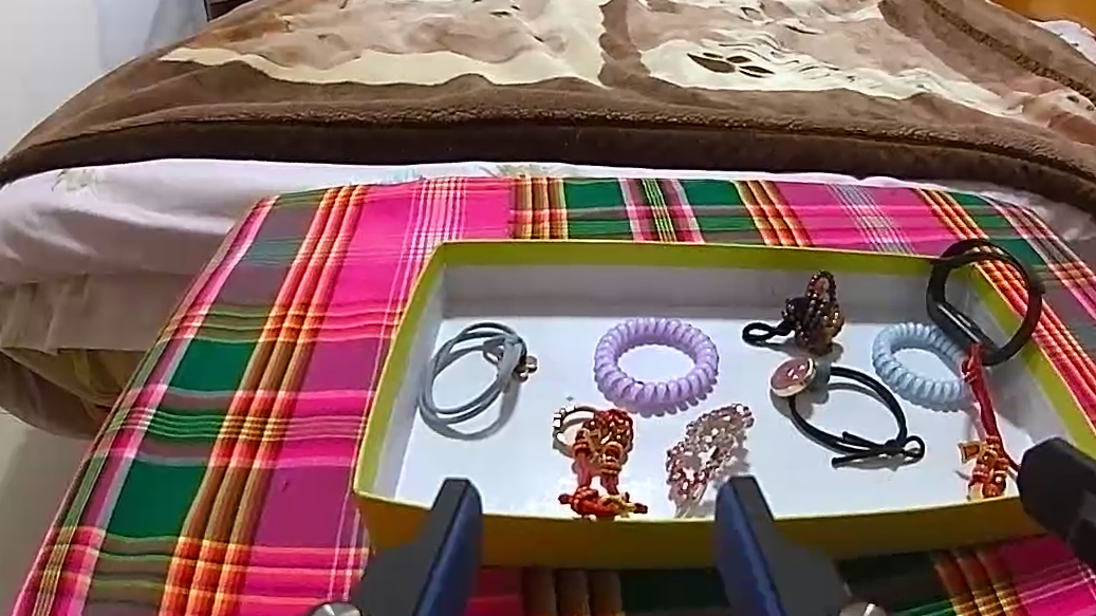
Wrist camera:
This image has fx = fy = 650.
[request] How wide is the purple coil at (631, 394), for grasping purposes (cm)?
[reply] 5.2 centimetres
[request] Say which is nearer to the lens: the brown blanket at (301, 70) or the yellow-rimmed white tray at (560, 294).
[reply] the yellow-rimmed white tray
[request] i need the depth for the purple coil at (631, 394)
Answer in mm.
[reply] 255 millimetres
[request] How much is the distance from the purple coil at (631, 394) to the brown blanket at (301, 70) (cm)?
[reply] 67.8 centimetres
